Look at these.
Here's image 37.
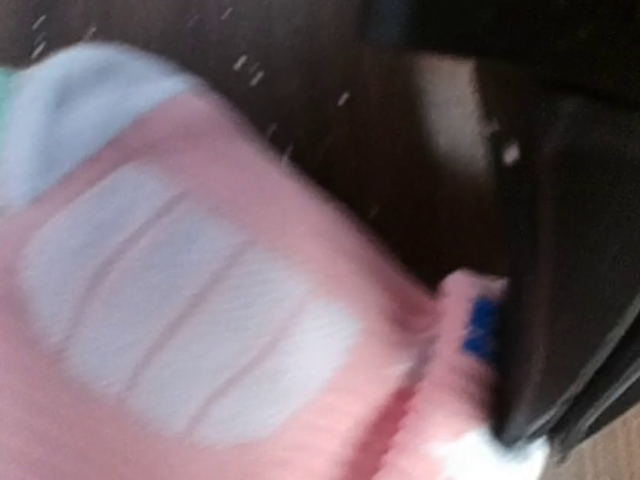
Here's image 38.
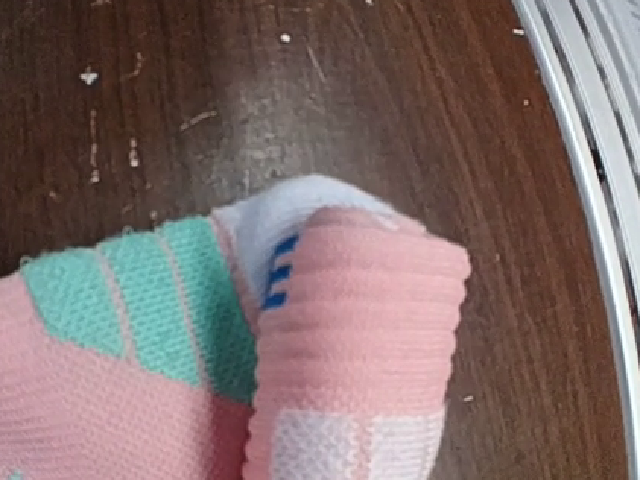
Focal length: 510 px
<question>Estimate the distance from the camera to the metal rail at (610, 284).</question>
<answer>~16.8 cm</answer>
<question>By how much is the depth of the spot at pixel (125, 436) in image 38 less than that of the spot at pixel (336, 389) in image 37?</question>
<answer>2.2 cm</answer>
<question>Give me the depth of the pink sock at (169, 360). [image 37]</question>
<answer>~9.7 cm</answer>
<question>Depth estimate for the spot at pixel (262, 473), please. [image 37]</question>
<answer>~9.7 cm</answer>
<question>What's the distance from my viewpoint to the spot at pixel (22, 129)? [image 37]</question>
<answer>~10.2 cm</answer>
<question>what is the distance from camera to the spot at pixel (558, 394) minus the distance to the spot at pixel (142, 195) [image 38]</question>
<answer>~4.0 cm</answer>
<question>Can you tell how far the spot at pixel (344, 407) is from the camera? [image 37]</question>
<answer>~10.3 cm</answer>
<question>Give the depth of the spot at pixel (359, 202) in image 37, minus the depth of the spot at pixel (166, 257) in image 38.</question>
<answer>2.8 cm</answer>
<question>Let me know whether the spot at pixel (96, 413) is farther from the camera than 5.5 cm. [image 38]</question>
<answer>yes</answer>
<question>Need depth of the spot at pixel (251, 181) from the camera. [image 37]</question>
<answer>~11.0 cm</answer>
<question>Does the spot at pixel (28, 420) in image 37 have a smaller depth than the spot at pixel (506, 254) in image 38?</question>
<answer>yes</answer>
